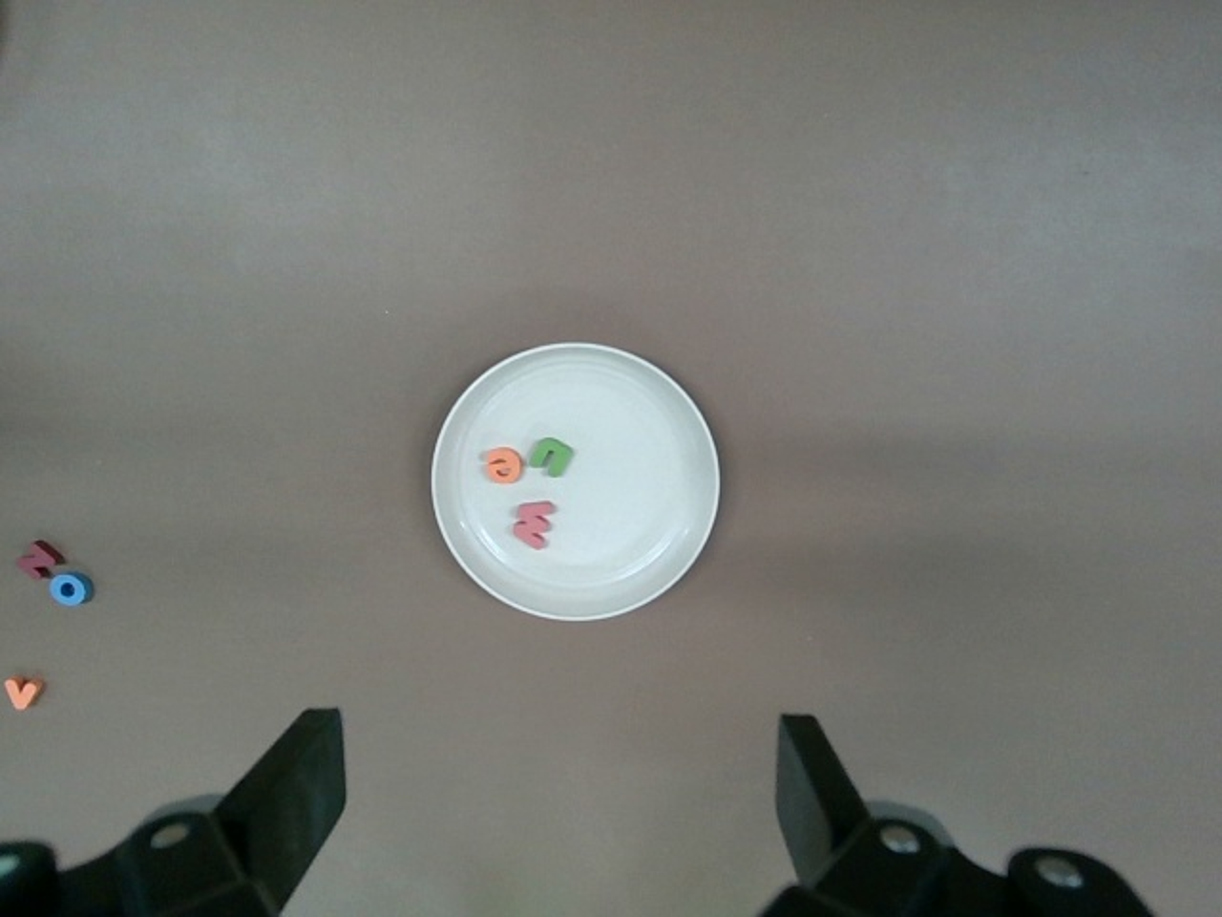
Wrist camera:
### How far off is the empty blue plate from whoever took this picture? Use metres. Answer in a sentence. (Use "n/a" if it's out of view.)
n/a

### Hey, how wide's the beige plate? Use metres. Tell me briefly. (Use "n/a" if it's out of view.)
Best guess: 0.199 m.

